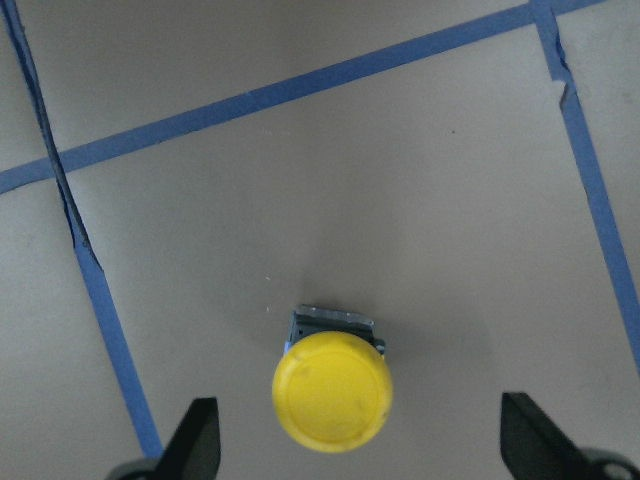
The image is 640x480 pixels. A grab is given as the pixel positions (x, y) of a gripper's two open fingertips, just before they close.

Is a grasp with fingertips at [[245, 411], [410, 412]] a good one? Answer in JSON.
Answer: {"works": true}

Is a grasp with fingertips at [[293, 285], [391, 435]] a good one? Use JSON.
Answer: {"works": true}

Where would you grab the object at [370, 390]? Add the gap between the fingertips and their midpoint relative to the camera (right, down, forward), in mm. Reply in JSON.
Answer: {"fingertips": [[250, 377], [409, 360]], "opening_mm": 67, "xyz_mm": [3, 54, 194]}

